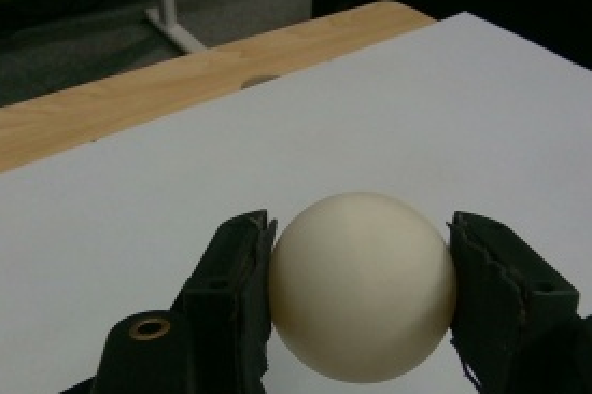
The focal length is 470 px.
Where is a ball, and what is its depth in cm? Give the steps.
Location: (362, 272)
Edges: (362, 192), (362, 382)
Span in pixels = 382 - 192 = 190 px
Real span ~ 3.6 cm
Distance from the camera = focal length * real span / span in pixels = 470 * 3.6 / 190 = 8.9 cm
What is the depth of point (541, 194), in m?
0.301
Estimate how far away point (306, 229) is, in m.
0.091
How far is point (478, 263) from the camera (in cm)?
8.4
